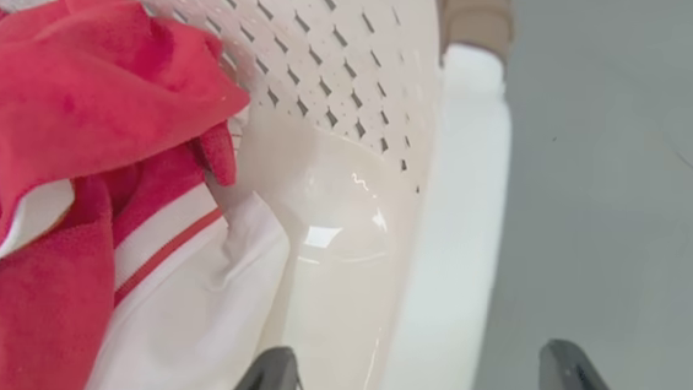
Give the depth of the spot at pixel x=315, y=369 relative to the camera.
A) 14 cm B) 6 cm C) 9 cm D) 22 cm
D) 22 cm

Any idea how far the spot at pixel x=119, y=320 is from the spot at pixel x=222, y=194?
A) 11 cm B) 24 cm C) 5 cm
C) 5 cm

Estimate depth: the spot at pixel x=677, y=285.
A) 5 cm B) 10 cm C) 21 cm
C) 21 cm

